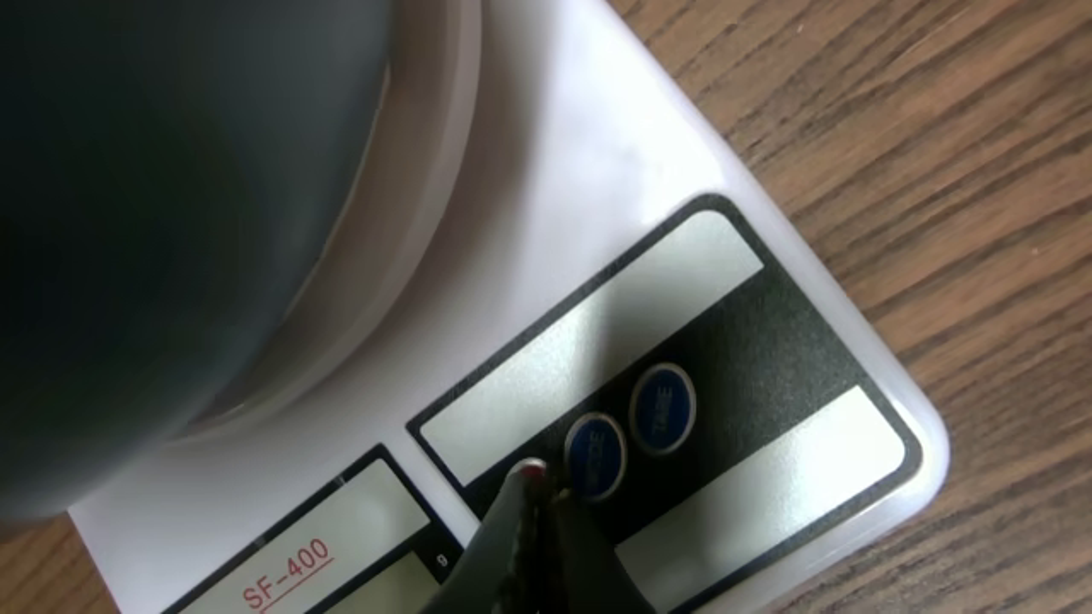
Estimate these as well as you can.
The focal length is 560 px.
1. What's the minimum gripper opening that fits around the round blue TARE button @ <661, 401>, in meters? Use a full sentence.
The breadth of the round blue TARE button @ <661, 401> is about 0.011 m.
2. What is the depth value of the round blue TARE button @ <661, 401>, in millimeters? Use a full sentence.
Looking through the camera, the round blue TARE button @ <661, 401> is about 93 mm away.
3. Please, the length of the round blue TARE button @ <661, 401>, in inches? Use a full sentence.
The estimated length of the round blue TARE button @ <661, 401> is 0.6 in.
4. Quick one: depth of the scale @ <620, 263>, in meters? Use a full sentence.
The scale @ <620, 263> sits 0.092 m from the camera.
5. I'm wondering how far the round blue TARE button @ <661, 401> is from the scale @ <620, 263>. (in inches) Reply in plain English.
Straight-line distance, the scale @ <620, 263> to the round blue TARE button @ <661, 401>: 0.9 in.
